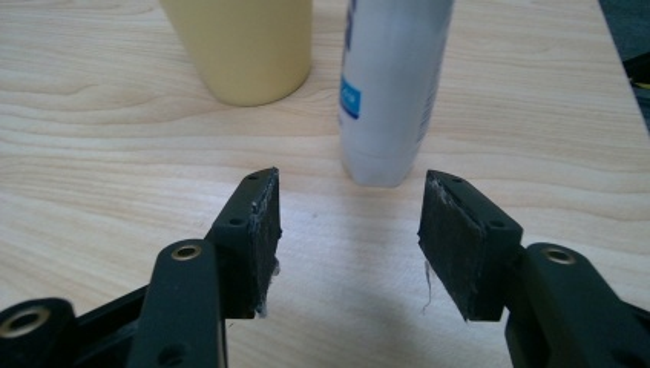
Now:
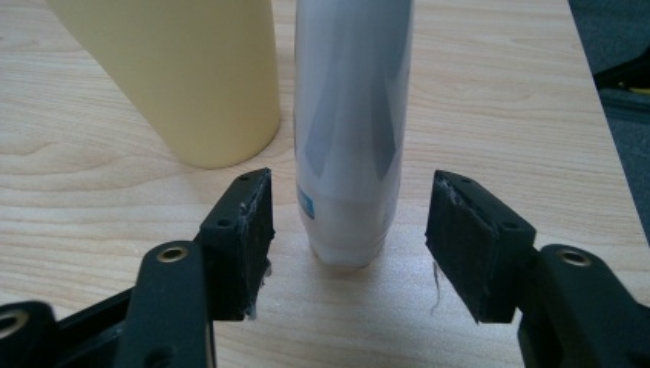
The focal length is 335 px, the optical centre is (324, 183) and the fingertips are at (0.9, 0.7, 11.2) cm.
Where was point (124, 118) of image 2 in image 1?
[160, 65]
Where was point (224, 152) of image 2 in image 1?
[258, 92]
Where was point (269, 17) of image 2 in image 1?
out of view
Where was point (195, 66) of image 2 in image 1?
out of view
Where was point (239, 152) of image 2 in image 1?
[272, 93]
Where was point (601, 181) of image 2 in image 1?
[619, 120]
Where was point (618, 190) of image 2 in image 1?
[635, 128]
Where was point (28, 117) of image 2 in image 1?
[68, 63]
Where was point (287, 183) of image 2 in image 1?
[319, 118]
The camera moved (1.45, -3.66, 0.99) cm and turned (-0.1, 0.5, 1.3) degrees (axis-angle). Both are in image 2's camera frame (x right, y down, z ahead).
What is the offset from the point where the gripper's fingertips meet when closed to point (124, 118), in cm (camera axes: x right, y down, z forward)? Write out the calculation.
Same point in image 1: (160, 65)
Lens distortion: small
Without the rotation = (160, 65) rotated by (0.1, -0.5, -1.3) degrees = (154, 68)
Disparity in y = 68 - 118 = -50 px
Pixels from centre = 68 - 183 = -115 px
Depth = (focal length · move down - pixels from centre · move ahead) / disparity = (335 · (-3.66) - (-115) · 0.99) / (-50) = (-1226.1 - (-113.85)) / (-50) = -1112.25 / (-50) = 22.2 cm
Right of the camera = (x - centre x) · depth / focal length = (124 - 324) · 22.2 / 335 = -13.3 cm
Down from the camera = (y - centre y) · depth / focal length = (118 - 183) · 22.2 / 335 = -4.3 cm
Offset = (right, down, depth) - fingertips = (-13.3, -4.3, 22.2) - (0.9, 0.7, 11.2) = (-14.2, -5.0, 11.0) cm
If I closed now, would that point be between the fingertips? no
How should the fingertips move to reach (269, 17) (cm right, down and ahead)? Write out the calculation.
Same point in image 1: out of view, so can't triangulate
Depth by eye ≈ 14.5 cm
Right of the camera = (x - centre x) · depth / focal length = (269 - 324) · 14.5 / 335 = -2.4 cm
Down from the camera = (y - centre y) · depth / focal length = (17 - 183) · 14.5 / 335 = -7.2 cm
Offset = (right, down, depth) - fingertips = (-2.4, -7.2, 14.5) - (0.9, 0.7, 11.2) = (-3.3, -7.9, 3.3) cm
If I closed now, would that point be between the fingertips? no
